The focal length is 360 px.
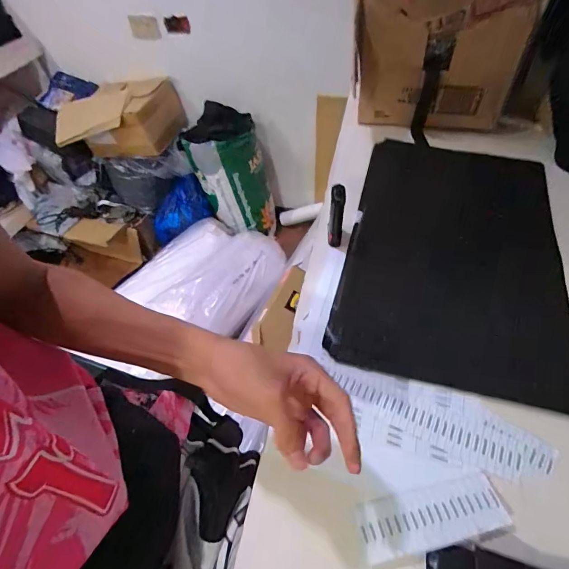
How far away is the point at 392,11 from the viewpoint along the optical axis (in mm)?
585

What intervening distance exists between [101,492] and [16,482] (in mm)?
60

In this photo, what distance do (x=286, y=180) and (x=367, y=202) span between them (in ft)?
3.663

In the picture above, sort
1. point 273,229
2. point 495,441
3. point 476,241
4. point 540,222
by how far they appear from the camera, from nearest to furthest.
point 495,441
point 540,222
point 476,241
point 273,229

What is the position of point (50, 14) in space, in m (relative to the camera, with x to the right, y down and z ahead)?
(-0.915, -1.054, 1.400)

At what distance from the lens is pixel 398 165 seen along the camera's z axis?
623 mm

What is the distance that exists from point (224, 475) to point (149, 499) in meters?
0.078

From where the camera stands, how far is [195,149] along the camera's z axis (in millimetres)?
1389

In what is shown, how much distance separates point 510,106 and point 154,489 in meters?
0.895

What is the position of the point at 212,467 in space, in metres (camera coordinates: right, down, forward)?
(-0.080, 0.205, 0.401)

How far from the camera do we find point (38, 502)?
235 mm

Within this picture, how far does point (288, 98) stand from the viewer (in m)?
1.378

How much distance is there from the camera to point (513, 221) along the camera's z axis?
0.497 meters

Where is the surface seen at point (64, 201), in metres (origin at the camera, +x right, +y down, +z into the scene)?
(-0.950, -0.357, 1.543)

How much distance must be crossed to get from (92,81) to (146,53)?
298mm

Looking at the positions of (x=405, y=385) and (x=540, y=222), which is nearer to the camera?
(x=405, y=385)

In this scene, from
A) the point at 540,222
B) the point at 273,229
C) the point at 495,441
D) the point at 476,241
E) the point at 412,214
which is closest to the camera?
the point at 495,441

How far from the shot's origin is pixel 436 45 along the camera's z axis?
59.8cm

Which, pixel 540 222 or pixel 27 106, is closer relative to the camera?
pixel 540 222

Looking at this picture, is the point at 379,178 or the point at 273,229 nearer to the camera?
the point at 379,178

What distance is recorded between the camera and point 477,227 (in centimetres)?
52.5

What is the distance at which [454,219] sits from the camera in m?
0.547

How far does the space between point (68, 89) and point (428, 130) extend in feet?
4.866
